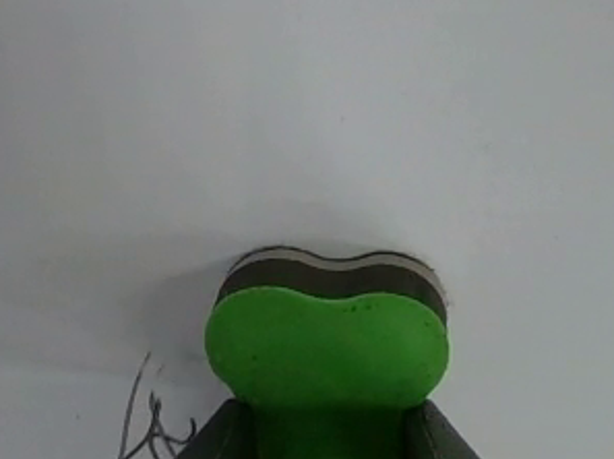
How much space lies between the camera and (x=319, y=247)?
0.472 feet

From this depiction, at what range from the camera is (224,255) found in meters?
0.146

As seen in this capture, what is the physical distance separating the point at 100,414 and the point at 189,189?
0.174 feet

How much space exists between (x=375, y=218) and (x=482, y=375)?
3.8cm

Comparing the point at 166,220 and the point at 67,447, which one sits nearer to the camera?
the point at 166,220

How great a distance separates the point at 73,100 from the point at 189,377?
5.5 cm

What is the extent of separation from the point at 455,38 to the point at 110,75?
55 mm

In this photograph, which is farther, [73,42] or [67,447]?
[67,447]

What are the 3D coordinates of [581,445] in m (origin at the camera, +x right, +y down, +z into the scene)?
(0.055, 0.043, 0.156)

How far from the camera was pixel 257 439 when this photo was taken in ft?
0.425

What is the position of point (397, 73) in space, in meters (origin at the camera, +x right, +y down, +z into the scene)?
(0.014, -0.024, 0.130)

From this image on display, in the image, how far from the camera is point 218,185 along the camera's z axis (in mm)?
140

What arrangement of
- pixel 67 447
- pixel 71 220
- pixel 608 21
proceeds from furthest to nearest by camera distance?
1. pixel 67 447
2. pixel 71 220
3. pixel 608 21

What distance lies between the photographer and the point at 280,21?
5.07 inches

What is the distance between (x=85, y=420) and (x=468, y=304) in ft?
0.263

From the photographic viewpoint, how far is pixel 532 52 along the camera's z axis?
12.8 centimetres

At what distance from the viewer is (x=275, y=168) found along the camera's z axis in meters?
0.138

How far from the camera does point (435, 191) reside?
0.451ft

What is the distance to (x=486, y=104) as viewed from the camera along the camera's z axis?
13.1cm

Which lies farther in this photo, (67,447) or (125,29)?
(67,447)

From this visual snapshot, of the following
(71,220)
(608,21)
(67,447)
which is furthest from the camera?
(67,447)

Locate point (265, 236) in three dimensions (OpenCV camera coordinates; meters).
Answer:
(-0.007, 0.002, 0.144)
